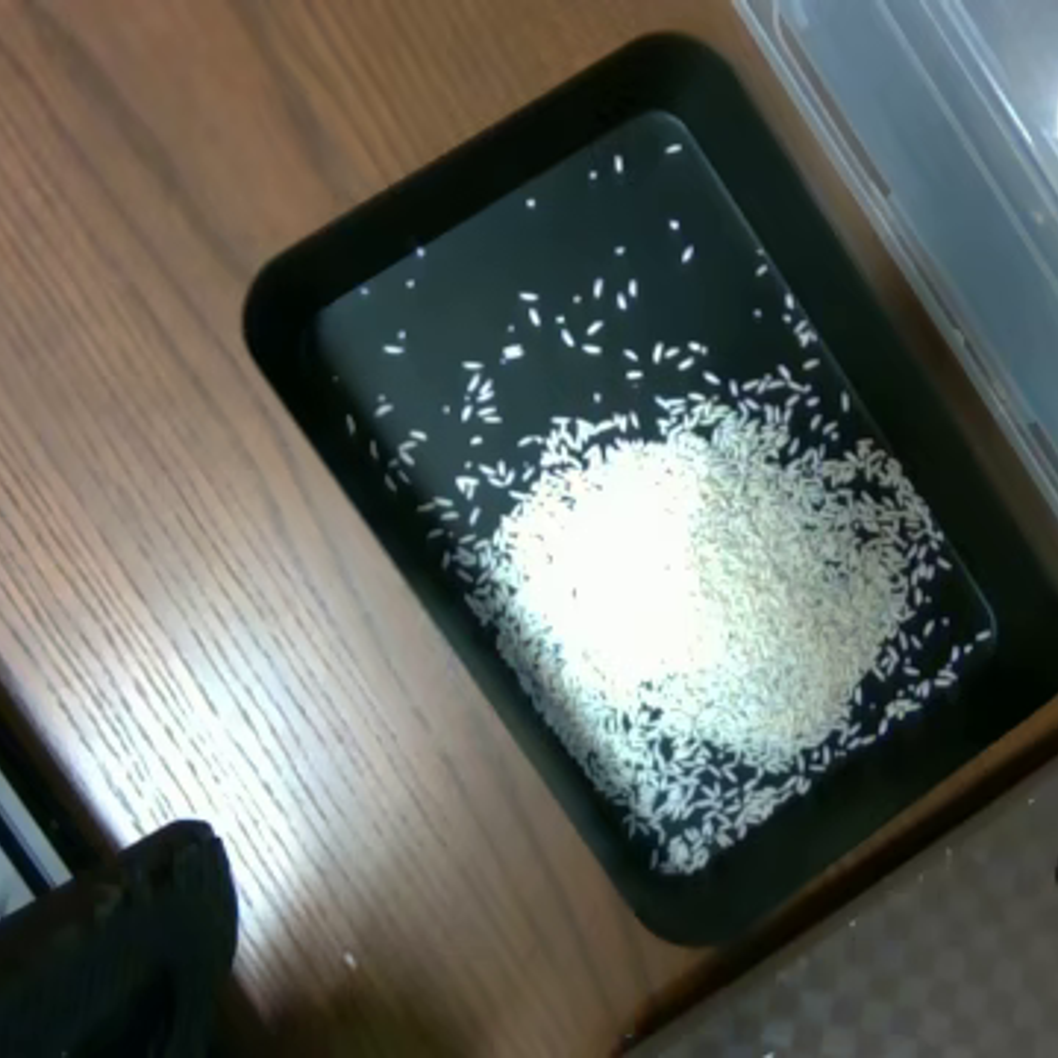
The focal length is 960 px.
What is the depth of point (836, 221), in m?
0.36
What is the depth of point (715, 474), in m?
0.36
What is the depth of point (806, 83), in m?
0.36
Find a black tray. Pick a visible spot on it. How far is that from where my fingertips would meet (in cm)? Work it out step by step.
Where the fingertips would meet: pixel (633, 868), depth ≈ 9.5 cm
Black tray: pixel (656, 98), depth ≈ 35.0 cm
Ahead = object depth - fingertip depth = 35.0 - 9.5 = 25.5 cm
Right of the fingertips ≈ 0.6 cm
Down from the fingertips ≈ -19.3 cm
Distance = √(ahead² + right² + down²) = √(25.5² + 0.6² + (-19.3)²) = 32.0 cm
